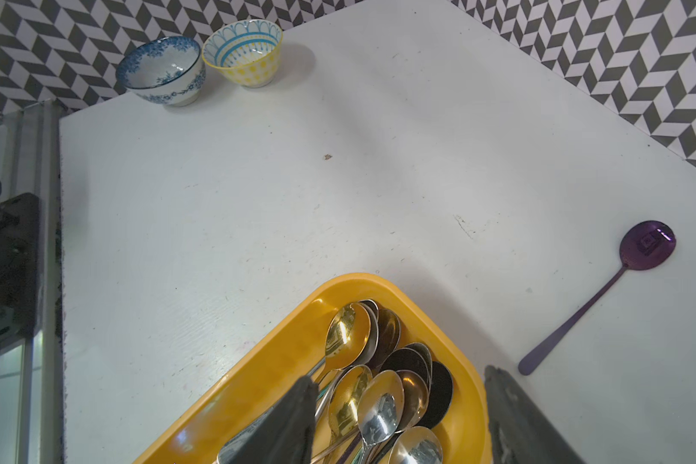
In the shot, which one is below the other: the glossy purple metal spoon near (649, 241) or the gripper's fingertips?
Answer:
the gripper's fingertips
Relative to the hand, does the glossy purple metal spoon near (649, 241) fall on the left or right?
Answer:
right
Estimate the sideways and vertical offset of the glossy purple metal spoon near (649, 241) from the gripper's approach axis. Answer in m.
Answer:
0.288 metres right, 0.073 metres down
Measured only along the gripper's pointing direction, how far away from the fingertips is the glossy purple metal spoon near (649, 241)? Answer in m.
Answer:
about 0.207 metres
